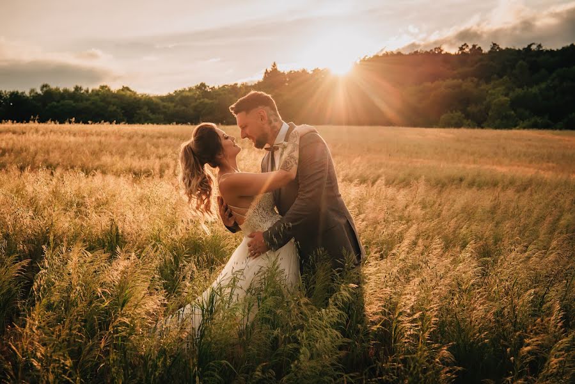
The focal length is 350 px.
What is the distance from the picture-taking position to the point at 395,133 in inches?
1296

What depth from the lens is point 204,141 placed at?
362cm

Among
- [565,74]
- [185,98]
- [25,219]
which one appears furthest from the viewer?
[185,98]

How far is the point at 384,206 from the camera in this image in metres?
6.53

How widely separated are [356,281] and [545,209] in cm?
646

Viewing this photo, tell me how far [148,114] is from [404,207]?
61373 millimetres

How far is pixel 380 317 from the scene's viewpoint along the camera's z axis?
2953mm

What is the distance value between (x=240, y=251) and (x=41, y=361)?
1725 millimetres

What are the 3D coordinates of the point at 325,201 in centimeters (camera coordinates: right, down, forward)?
(38, 10, 354)

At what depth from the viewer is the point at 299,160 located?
348cm

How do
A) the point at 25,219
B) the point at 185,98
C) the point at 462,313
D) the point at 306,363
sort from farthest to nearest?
the point at 185,98
the point at 25,219
the point at 462,313
the point at 306,363

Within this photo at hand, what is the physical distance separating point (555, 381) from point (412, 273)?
1.37 meters

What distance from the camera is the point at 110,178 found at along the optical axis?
788 cm

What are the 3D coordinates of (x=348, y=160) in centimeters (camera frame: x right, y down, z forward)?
(260, -132, 1502)

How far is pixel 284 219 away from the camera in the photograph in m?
3.29

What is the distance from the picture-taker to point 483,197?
28.4ft

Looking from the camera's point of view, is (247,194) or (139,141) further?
(139,141)

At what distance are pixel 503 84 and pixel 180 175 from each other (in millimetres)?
63938

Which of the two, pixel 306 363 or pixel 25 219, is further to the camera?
pixel 25 219

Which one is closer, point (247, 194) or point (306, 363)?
point (306, 363)

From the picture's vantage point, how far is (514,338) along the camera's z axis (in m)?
2.69

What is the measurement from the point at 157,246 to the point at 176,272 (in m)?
0.96

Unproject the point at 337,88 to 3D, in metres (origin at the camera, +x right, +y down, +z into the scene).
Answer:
(10.70, -22.15, 75.94)
